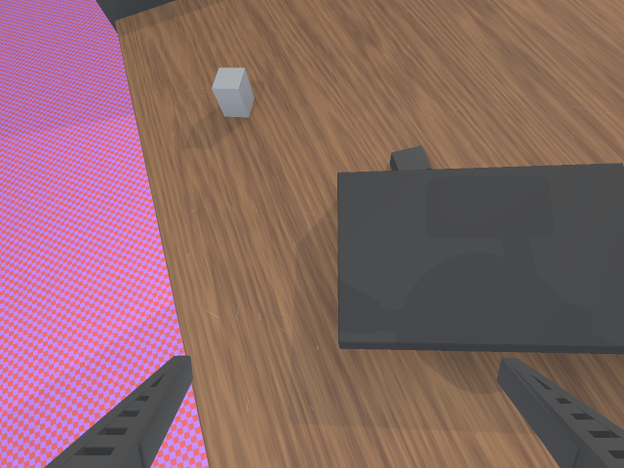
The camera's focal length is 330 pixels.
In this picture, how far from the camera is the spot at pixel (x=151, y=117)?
about 14.7 inches
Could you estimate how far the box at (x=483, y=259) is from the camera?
about 9.0 inches
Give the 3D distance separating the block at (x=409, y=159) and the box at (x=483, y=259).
about 4.4 inches
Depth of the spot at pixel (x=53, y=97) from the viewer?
about 69.2 inches
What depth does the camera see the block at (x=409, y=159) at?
about 11.7 inches
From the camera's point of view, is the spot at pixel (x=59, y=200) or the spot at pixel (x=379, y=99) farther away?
the spot at pixel (x=59, y=200)
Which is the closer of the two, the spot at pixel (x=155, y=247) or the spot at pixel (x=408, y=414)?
the spot at pixel (x=408, y=414)
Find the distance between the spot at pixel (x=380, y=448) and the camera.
about 8.9 inches
